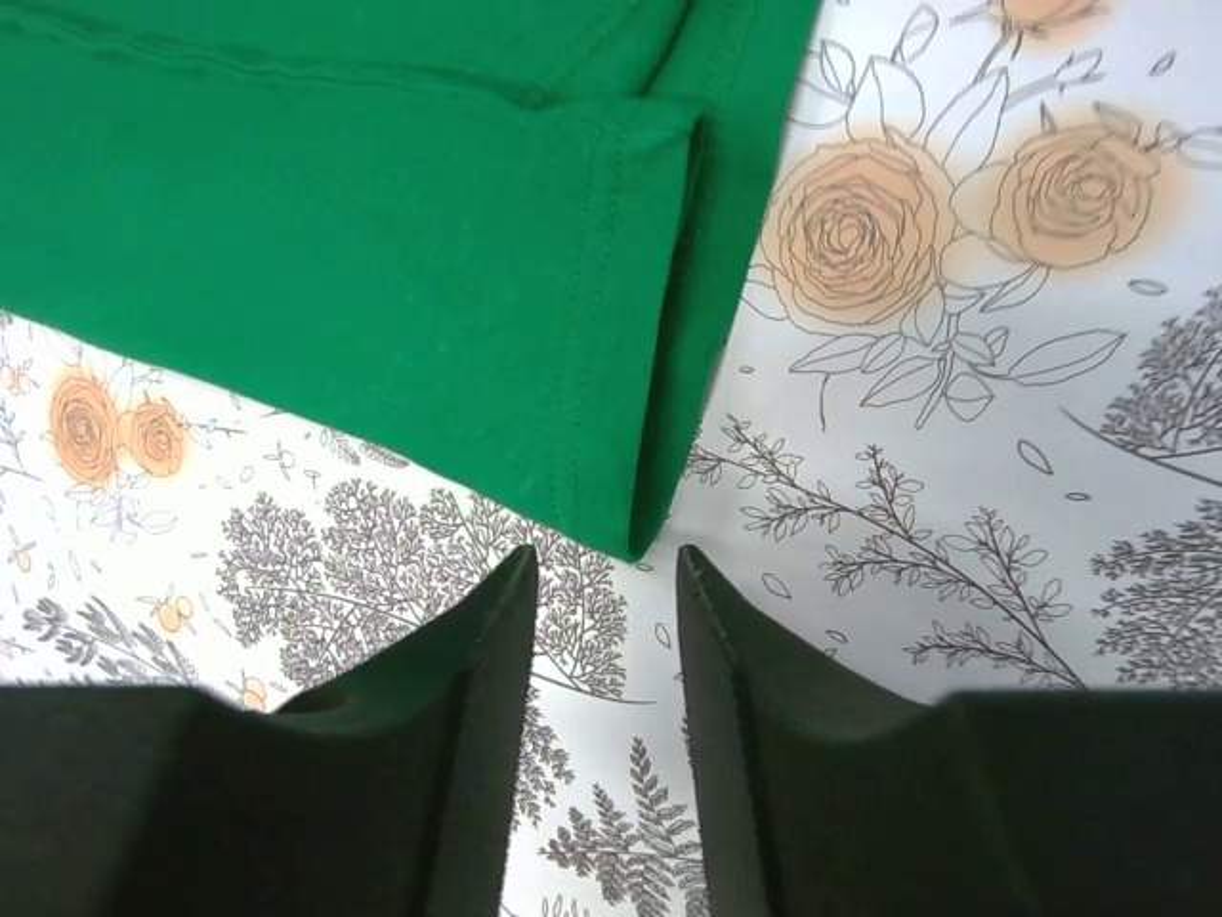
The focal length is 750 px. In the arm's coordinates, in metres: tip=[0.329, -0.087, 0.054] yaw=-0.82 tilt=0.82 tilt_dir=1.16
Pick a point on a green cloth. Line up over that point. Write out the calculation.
Green cloth: pixel (447, 230)
Spot straight below the gripper: (670, 523)
Error right in the image ≈ -0.055 m
Error up in the image ≈ 0.072 m
Image right, in the arm's axes = (cos(yaw), sin(yaw)) = (cos(-0.82), sin(-0.82)) = (0.682, -0.731)
Image up, in the arm's axes = (-sin(yaw), cos(yaw)) = (0.731, 0.682)
Move = error right × image right + error up × image up = -0.055 × (0.682, -0.731) + 0.072 × (0.731, 0.682) = (0.015, 0.089) m
New position = tip + move = (0.329, -0.087) + (0.015, 0.089) = (0.344, 0.002) m
Length of the move = √(0.015² + 0.089²) = 0.090 m
Lined up already (within 0.02 m)? 0.090 ≥ 0.02, so no
